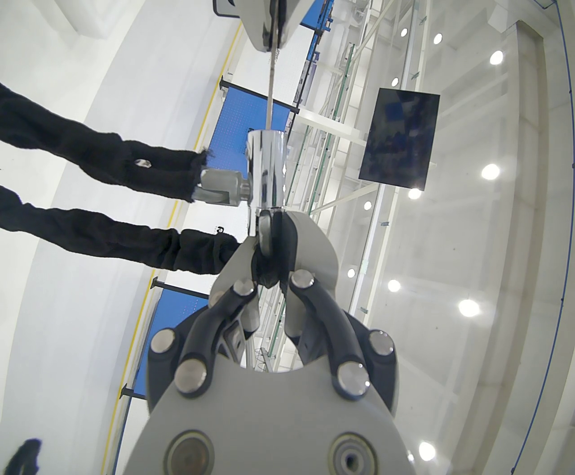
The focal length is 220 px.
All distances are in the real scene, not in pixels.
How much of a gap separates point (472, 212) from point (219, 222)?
4005 millimetres

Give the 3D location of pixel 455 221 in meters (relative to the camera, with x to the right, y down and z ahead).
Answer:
(2.856, -0.152, 3.616)

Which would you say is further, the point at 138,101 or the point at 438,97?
the point at 438,97

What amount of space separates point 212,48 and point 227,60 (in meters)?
0.57

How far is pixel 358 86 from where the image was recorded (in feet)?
13.94

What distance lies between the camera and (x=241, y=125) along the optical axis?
8.937 ft

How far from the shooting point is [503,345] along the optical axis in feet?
9.97

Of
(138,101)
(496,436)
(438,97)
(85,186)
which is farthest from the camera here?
(496,436)

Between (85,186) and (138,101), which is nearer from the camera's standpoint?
(85,186)

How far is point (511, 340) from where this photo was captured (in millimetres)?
2985

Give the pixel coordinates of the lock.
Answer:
[267, 159]

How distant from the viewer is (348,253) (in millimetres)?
4404

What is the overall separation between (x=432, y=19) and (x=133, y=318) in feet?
22.21

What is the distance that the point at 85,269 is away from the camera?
135.1cm

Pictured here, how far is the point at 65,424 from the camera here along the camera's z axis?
1476 millimetres

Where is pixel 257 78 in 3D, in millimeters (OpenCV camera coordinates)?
(-389, -1959, 2751)

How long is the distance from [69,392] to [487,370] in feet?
16.82

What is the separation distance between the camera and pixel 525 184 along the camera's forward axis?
2942mm
